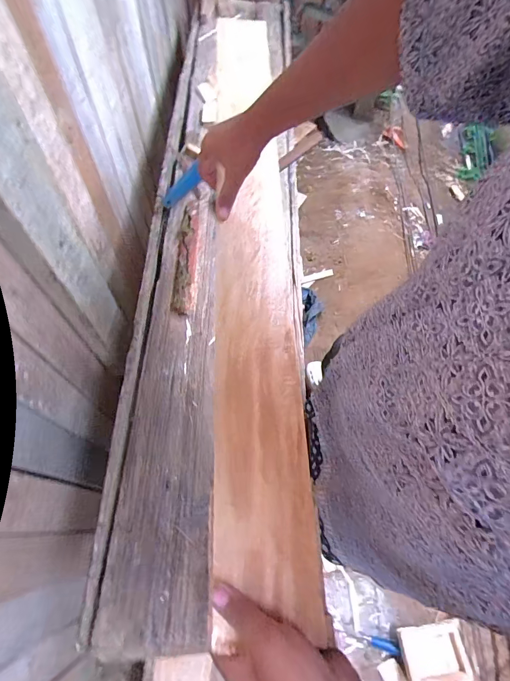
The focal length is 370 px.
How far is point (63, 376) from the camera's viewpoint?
0.712 meters

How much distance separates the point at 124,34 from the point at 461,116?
102.9 cm

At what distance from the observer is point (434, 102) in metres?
0.313

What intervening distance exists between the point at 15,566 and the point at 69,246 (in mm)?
546

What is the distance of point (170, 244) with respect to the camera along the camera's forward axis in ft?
2.694

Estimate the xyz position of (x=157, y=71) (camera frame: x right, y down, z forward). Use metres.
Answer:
(-0.324, -0.891, 1.219)

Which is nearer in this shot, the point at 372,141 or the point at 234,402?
the point at 234,402

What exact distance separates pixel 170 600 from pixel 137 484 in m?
0.170

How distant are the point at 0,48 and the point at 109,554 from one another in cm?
72.1

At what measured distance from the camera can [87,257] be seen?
67.0 centimetres

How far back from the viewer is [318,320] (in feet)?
4.626

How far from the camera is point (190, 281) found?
0.774m

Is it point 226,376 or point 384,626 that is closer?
point 226,376

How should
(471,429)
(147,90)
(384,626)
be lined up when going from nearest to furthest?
(471,429)
(384,626)
(147,90)

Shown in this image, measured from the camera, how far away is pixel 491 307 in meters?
0.197

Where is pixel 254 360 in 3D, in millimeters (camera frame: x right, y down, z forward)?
(0, 24, 425)

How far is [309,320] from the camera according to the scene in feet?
4.619

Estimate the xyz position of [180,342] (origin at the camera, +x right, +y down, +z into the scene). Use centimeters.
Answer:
(-14.6, 0.3, 72.4)

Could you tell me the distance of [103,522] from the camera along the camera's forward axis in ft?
1.877

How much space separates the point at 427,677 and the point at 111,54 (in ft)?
5.823

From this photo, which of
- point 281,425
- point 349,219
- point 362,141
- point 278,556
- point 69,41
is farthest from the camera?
point 362,141

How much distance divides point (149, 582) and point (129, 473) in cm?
15.9
